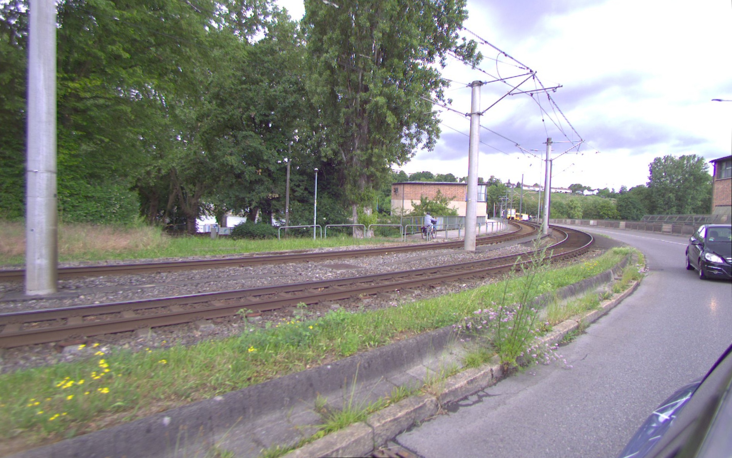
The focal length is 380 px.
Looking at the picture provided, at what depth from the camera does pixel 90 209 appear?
14.3 metres

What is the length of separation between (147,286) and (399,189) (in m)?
50.3

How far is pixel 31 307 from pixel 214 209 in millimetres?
21048

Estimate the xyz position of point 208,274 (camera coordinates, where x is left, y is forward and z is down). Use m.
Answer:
(3.45, 8.57, 1.08)

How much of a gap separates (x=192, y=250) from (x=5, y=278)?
17.1 ft

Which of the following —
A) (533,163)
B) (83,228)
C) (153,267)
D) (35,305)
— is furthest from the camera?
(533,163)

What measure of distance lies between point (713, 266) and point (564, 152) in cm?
1866

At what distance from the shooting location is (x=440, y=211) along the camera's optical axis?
107 ft

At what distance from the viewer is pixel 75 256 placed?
410 inches

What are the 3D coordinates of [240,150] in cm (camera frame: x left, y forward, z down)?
(721, 2262, -424)

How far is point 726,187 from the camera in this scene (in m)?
44.9

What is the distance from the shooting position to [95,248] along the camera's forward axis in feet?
36.9

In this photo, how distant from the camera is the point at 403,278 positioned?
30.0 ft

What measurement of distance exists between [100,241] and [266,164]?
411 inches

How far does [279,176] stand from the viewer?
78.2 feet

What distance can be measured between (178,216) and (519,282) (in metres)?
54.1

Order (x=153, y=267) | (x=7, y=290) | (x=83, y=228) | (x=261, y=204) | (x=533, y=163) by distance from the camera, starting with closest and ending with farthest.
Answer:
(x=7, y=290), (x=153, y=267), (x=83, y=228), (x=261, y=204), (x=533, y=163)

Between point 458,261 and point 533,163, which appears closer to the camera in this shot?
point 458,261

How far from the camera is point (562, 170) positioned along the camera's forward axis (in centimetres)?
3803

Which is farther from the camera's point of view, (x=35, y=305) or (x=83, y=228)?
(x=83, y=228)

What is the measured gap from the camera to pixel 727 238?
1098cm

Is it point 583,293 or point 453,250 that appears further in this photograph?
point 453,250

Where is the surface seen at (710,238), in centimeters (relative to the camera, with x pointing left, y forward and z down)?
(-1036, 1122, 39)
